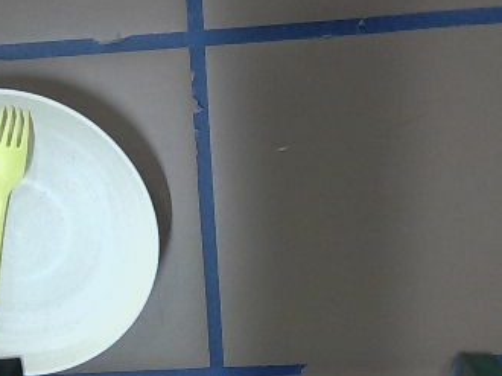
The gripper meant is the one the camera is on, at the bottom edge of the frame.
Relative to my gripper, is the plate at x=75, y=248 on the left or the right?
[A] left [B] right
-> [A]
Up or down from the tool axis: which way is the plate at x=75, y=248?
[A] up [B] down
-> [B]
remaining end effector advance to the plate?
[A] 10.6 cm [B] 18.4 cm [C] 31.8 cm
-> [C]
